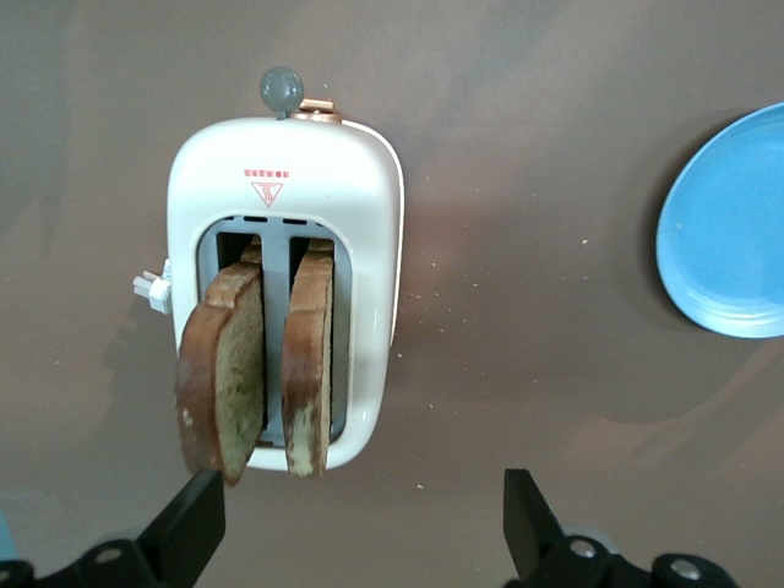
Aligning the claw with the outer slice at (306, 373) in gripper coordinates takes 3.0 cm to the left and 2.5 cm up.
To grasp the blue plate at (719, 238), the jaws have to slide right.
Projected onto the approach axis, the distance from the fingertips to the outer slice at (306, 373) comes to 4.9 cm.
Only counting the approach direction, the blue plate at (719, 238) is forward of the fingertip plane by 25.9 cm.
